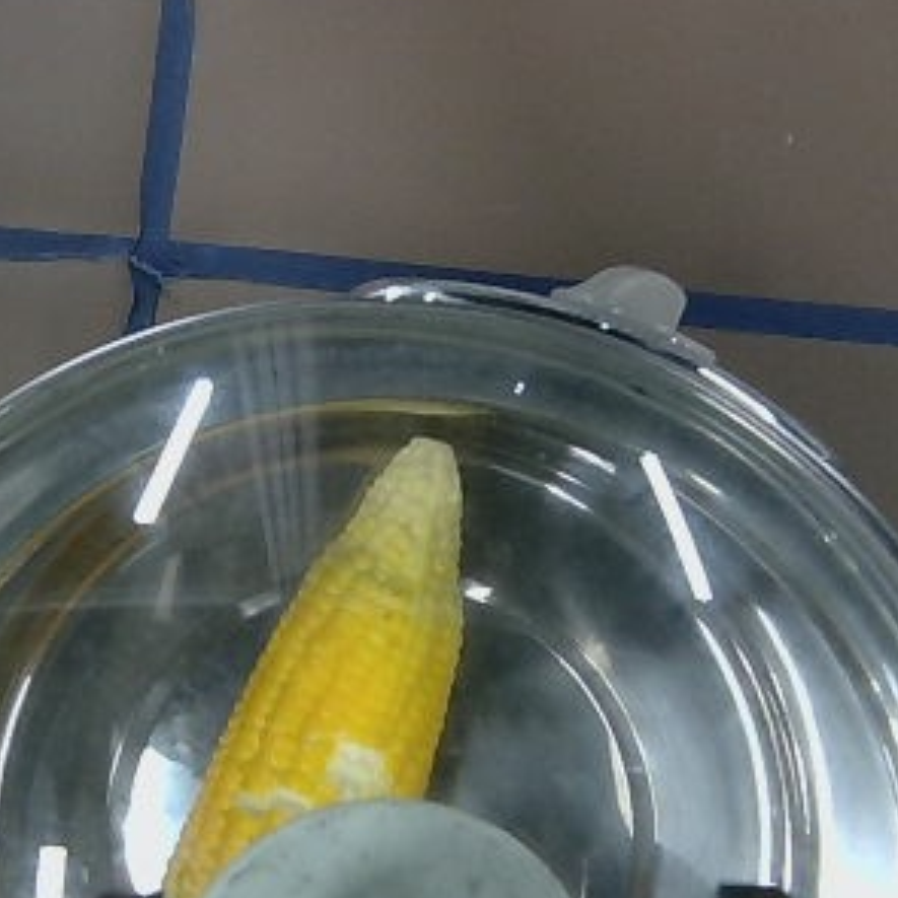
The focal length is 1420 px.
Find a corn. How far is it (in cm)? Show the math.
Position in the image: (336, 719)
Edges: (256, 666), (433, 754)
Size in pixels = √((433 - 256)² + (754 - 666)²) = 198 px
Actual size ≈ 4.3 cm
Distance from the camera = focal length × actual size / size in pixels = 1420 × 4.3 / 198 = 30.8 cm
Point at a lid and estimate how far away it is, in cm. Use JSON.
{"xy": [713, 686], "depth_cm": 34.0}
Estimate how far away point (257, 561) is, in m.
0.339
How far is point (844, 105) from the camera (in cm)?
39.8
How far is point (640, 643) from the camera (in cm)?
35.0
